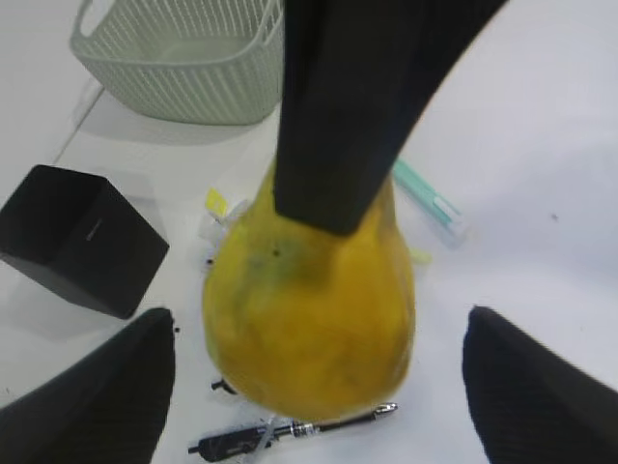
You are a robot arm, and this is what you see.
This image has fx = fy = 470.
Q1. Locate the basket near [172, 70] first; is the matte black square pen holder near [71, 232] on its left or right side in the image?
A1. Left.

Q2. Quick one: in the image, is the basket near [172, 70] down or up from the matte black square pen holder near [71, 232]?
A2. Up.

